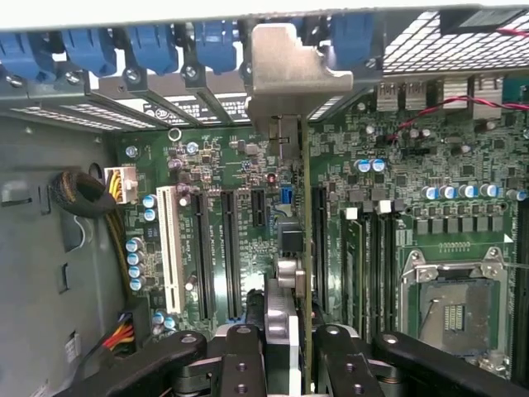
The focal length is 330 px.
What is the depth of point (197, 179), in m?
0.222
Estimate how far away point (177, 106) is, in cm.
14.9
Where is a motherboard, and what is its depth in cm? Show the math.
Pixel: (414, 208)
Edges: (124, 209), (517, 244)
Apparent size = sqrt((517 - 124)^2 + (244 - 209)^2) = 395 px
True size ≈ 27.6 cm
Distance = focal length * true size / apparent size = 330 * 27.6 / 395 = 23.1 cm
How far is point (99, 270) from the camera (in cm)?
20.6
